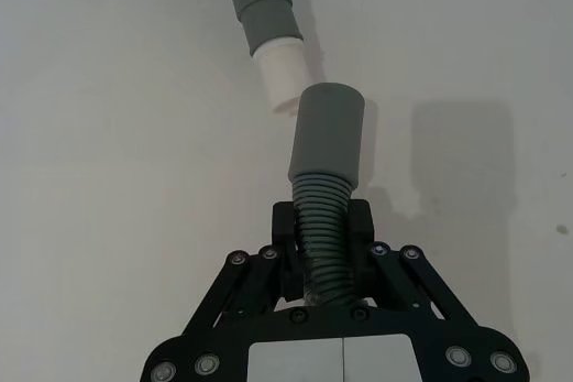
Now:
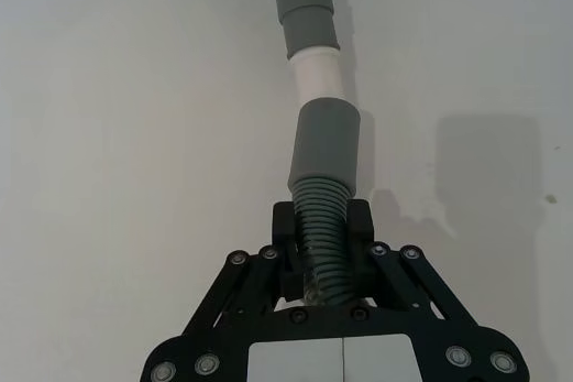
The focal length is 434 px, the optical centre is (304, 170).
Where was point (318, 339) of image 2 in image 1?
on the gripper
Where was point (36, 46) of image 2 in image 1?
[2, 88]
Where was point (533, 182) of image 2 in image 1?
[547, 217]
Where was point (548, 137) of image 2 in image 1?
[558, 166]
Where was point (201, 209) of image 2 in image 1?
[194, 264]
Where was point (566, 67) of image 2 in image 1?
[572, 90]
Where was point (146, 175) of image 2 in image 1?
[132, 229]
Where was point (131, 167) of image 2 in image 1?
[114, 221]
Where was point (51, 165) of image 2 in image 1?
[25, 222]
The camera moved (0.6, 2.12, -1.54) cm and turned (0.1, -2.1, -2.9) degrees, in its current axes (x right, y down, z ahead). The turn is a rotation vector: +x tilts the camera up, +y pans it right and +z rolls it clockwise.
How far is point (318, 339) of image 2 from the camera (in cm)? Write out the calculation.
Same point in image 1: it moves with the camera, so can't triangulate
Depth ~ 11.1 cm
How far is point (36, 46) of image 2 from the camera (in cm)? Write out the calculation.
Same point in image 1: (2, 88)
Lens distortion: small
With the camera's turn undone = (2, 88) rotated by (-0.1, 2.1, 2.9) degrees = (29, 76)
Shift in y = 76 - 46 = 30 px
Pixels from centre = 76 - 170 = -94 px
Depth = (focal length * move down - pixels from centre * move ahead) / shift = (434 * 2.12 - (-94) * (-1.54)) / 30 = (920.08 - 144.76) / 30 = 775.32 / 30 = 25.8 cm
